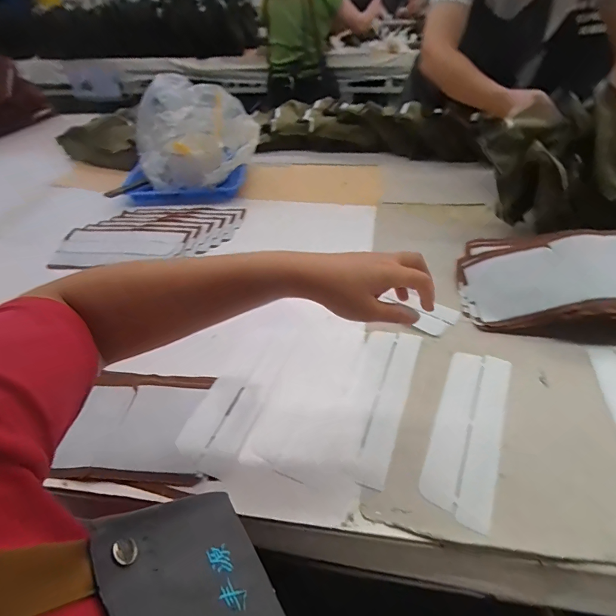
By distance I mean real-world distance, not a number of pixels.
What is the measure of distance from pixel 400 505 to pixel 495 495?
0.311 ft

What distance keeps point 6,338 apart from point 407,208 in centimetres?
76.0

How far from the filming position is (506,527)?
35.2 centimetres

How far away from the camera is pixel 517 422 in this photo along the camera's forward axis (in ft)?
1.436

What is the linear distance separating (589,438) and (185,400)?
46.6 cm

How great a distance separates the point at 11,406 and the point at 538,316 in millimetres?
580

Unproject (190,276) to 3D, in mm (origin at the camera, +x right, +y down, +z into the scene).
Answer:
(-92, -25, 298)

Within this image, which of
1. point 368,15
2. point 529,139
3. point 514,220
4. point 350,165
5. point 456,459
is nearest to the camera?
point 456,459

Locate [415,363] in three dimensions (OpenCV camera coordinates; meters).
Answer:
(0.143, 0.074, 0.507)

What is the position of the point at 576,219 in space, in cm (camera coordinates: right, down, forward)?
(48.1, -15.7, 67.8)

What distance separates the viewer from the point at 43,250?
0.811m

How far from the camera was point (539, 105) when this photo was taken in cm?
65.0

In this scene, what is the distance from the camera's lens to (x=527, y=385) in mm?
474

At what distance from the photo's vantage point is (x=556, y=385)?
1.546 feet

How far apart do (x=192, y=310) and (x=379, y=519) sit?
261 millimetres

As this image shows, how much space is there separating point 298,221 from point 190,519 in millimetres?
653

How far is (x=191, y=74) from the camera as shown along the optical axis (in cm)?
237.8

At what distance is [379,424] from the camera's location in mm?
441

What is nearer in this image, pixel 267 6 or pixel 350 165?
pixel 350 165

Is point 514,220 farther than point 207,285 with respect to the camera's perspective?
Yes

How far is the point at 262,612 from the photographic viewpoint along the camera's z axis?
234 mm

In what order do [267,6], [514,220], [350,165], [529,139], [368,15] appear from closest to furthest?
[529,139]
[514,220]
[350,165]
[267,6]
[368,15]

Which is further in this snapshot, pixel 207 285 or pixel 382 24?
pixel 382 24
